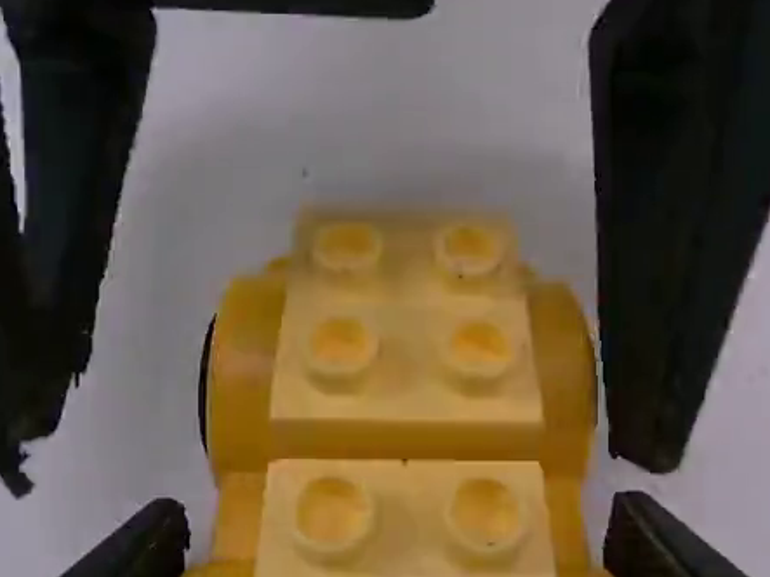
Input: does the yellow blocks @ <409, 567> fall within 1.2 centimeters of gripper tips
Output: no
